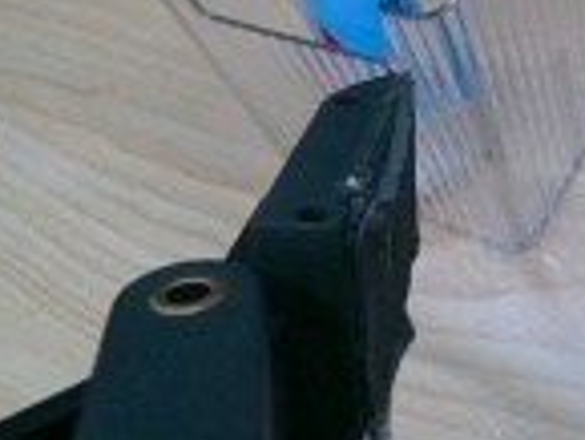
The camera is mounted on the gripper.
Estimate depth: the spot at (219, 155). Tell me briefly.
Depth: 34.3 cm.
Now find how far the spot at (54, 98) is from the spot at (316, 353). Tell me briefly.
It's about 34.4 cm.
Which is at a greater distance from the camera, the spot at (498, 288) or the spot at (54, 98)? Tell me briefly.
I'd go with the spot at (54, 98).
